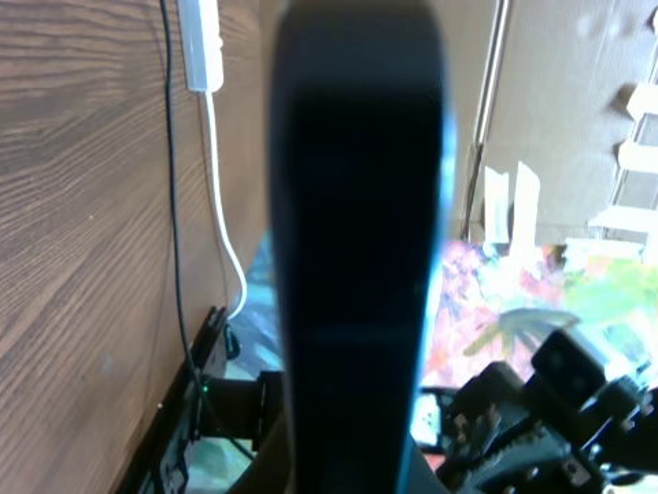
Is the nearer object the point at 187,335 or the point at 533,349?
the point at 187,335

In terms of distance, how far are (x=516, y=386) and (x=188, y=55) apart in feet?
1.438

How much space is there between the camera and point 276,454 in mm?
81

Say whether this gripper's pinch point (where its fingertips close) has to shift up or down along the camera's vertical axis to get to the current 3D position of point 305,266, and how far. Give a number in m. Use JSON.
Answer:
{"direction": "up", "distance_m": 0.032}

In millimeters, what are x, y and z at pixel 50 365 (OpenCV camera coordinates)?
(-177, 75, 288)

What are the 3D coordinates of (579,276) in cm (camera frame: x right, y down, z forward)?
(59.3, 7.0, 102.6)

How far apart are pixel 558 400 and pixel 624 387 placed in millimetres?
41

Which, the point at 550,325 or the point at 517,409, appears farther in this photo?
the point at 550,325

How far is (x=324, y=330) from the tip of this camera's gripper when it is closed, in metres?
0.051

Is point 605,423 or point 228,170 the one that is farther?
point 228,170

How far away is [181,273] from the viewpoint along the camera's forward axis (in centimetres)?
49.9

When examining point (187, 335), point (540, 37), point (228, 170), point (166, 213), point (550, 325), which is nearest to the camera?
point (166, 213)

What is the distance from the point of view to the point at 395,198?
0.044 meters

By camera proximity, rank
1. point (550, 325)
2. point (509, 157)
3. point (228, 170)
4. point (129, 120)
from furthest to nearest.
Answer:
1. point (550, 325)
2. point (509, 157)
3. point (228, 170)
4. point (129, 120)

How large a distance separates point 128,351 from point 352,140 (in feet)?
1.311

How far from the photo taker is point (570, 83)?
83.9cm

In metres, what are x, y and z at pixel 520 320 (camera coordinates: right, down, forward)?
(0.479, 0.184, 1.093)

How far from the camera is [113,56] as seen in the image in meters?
0.339

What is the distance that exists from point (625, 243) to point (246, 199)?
85.0 cm

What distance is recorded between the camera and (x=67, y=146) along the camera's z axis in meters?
0.295

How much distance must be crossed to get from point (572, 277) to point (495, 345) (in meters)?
0.254

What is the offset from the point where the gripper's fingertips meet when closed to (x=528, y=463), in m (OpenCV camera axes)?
(0.116, 0.095, 0.164)

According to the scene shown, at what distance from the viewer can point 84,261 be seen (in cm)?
31.8

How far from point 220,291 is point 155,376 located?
0.674ft

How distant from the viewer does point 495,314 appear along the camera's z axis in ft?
3.580

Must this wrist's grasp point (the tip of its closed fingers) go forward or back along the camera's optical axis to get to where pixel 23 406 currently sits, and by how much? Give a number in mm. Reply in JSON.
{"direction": "forward", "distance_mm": 172}

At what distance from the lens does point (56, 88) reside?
0.918 ft
